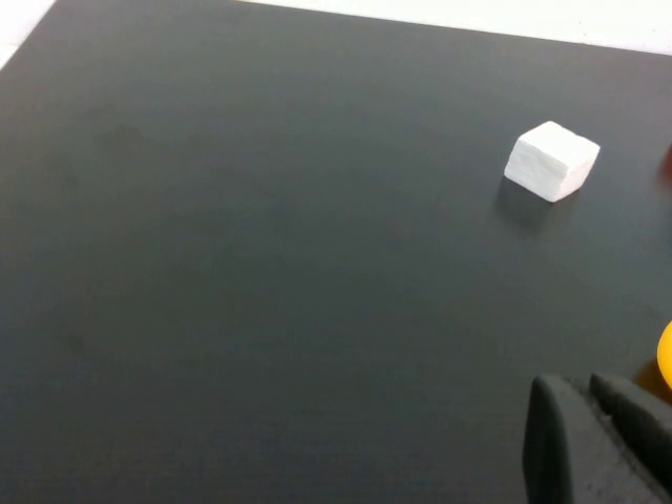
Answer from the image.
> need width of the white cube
Roughly 4.8 centimeters.
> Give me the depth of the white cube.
Roughly 35.9 centimeters.
